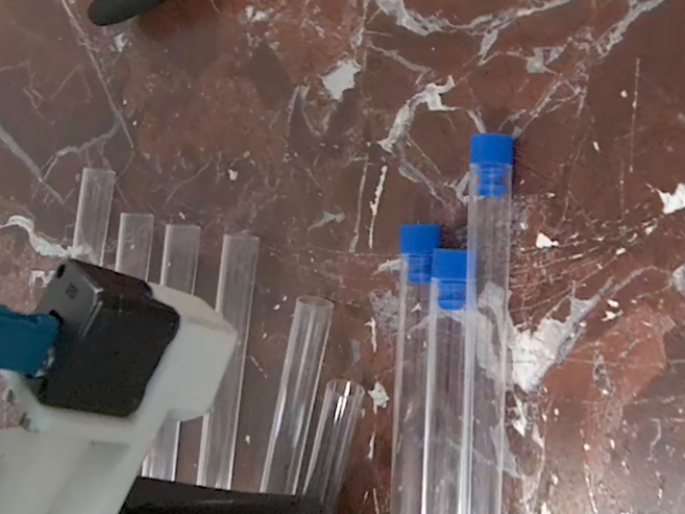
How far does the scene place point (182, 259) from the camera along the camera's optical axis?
373 millimetres

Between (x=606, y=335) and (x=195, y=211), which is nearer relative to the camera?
(x=606, y=335)

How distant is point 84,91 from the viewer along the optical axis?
0.45 meters

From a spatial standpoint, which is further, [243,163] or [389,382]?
[243,163]

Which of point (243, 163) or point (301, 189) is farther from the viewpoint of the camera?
point (243, 163)

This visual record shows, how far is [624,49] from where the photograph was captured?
0.702ft

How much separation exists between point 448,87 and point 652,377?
0.412ft

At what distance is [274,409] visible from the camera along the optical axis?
33.6cm

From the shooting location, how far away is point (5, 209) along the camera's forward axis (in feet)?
1.69

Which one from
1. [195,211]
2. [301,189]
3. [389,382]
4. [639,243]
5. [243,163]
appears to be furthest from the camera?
[195,211]

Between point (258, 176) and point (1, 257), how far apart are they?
9.58 inches

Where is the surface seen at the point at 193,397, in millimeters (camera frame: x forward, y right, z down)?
(232, -41, 38)

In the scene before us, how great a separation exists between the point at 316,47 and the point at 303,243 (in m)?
0.08

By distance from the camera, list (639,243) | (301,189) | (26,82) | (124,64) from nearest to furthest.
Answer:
(639,243)
(301,189)
(124,64)
(26,82)

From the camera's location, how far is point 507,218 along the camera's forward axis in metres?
0.24

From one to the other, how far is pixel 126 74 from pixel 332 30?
6.07 inches

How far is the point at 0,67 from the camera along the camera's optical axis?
0.52 meters

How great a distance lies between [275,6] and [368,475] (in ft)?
0.65

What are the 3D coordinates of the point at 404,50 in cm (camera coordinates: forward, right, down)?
(28.2, 2.5, -7.8)

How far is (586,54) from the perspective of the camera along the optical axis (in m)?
0.22

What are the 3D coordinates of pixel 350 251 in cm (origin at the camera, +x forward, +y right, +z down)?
(30.3, 0.6, -0.3)

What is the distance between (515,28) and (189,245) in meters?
0.20

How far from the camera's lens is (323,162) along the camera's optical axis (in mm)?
315
